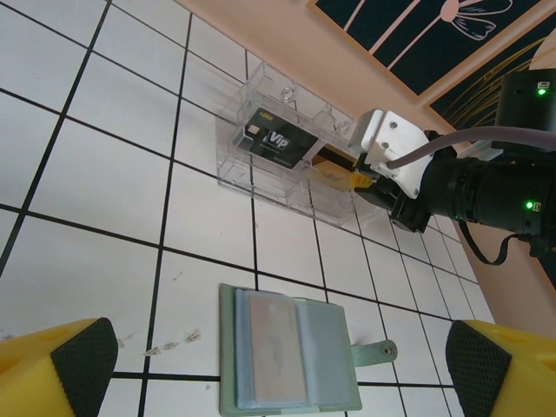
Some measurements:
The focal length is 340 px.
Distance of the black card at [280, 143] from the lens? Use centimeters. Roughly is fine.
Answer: 40
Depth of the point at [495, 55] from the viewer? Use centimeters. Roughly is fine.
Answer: 66
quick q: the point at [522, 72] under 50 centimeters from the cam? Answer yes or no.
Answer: Yes.
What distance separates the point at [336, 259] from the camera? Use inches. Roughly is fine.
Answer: 17
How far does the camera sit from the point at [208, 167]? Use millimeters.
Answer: 374
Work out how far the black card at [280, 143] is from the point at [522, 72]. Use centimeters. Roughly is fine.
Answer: 23
